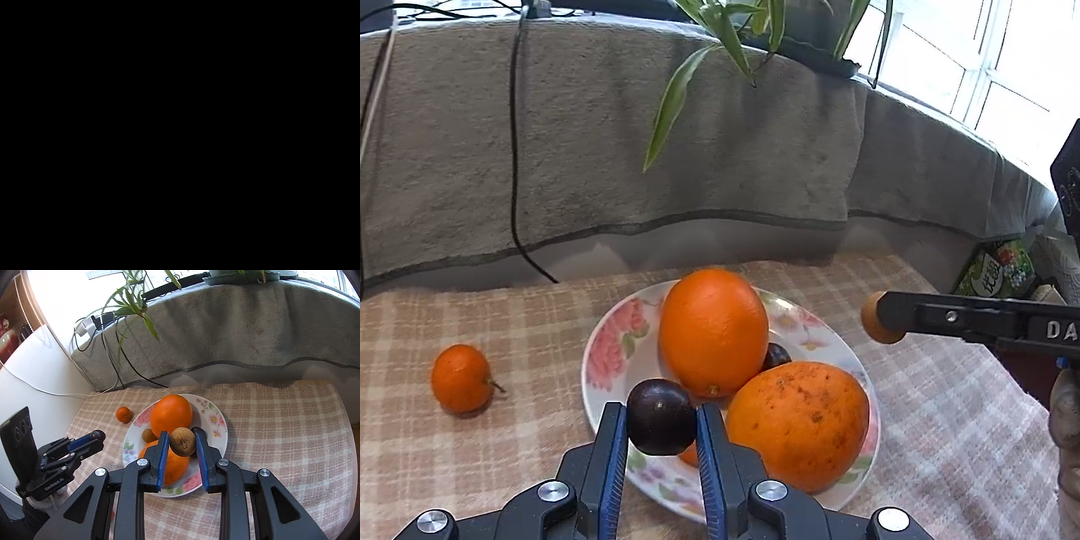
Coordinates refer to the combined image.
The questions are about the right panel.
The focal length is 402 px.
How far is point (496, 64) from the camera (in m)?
0.204
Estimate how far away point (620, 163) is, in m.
0.287
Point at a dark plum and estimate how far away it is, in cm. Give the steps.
Position in the image: (661, 416)
Edges: (661, 378), (661, 456)
Apparent size = 456 - 378 = 78 px
Real size ~ 2.3 cm
Depth = focal length * real size / apparent size = 402 * 2.3 / 78 = 11.9 cm
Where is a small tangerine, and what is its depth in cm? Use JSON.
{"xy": [462, 379], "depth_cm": 19.1}
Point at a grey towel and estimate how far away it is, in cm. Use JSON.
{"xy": [539, 150], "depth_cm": 25.6}
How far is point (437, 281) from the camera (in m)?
0.284
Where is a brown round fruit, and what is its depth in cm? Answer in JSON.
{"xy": [872, 320], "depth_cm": 18.0}
